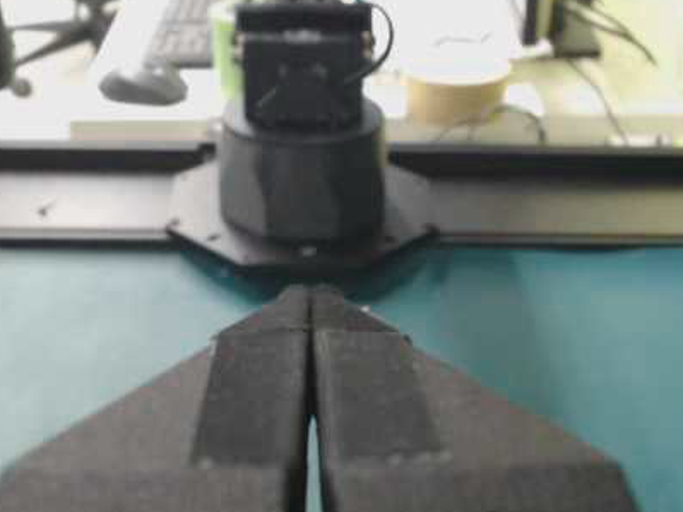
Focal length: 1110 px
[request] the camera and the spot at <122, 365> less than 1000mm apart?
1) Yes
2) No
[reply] 1)
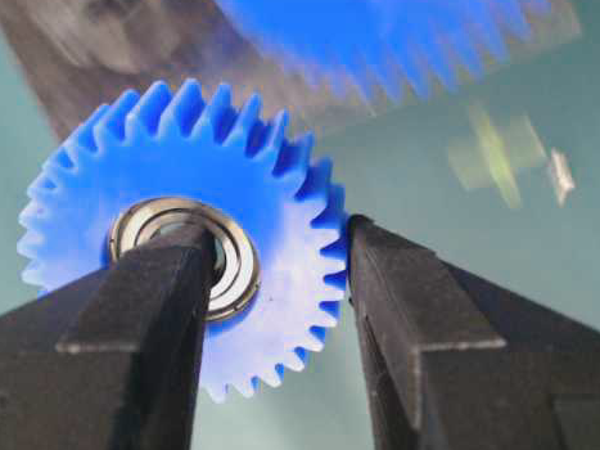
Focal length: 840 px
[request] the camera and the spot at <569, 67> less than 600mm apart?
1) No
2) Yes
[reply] 2)
